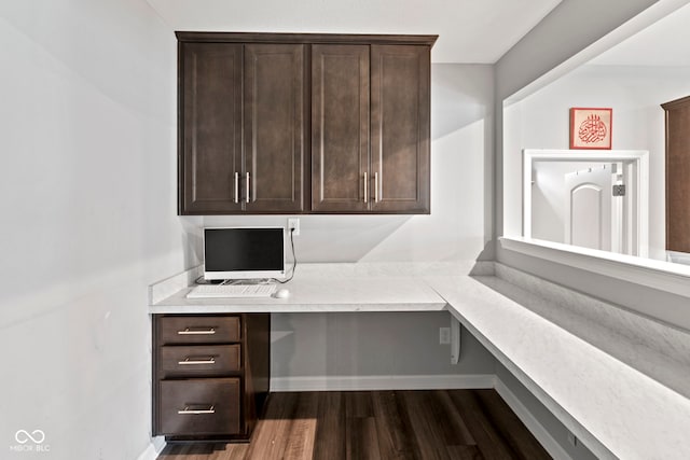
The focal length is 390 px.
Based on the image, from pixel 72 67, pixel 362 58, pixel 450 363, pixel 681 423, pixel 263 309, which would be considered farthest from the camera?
pixel 450 363

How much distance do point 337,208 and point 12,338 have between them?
158 cm

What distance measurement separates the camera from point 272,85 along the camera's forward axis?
229 centimetres

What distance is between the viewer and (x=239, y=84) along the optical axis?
2.29 metres

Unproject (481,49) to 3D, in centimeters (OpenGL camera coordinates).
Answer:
(87, 115, -247)

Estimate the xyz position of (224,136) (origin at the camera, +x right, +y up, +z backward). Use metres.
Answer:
(-0.71, 0.55, -2.29)

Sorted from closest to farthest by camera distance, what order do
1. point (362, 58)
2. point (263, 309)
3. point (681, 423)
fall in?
point (681, 423) < point (263, 309) < point (362, 58)

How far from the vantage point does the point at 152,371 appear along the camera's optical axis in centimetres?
196

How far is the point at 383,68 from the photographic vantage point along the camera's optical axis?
2326 mm

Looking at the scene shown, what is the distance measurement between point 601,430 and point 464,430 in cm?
151

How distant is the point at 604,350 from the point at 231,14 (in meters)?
2.30

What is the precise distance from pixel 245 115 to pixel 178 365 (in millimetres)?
1422

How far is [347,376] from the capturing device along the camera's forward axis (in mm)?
2736

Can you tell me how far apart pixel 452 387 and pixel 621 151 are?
7.12 ft

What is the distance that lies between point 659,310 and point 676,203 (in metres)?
2.02

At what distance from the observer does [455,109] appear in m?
2.73

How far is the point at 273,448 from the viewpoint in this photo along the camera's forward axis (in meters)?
2.06

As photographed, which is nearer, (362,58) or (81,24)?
(81,24)

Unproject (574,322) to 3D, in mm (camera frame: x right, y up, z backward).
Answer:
(1020, -413, -1730)

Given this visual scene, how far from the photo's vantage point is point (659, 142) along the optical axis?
293 cm

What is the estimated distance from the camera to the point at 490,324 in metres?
1.67

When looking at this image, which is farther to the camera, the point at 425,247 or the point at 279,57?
the point at 425,247
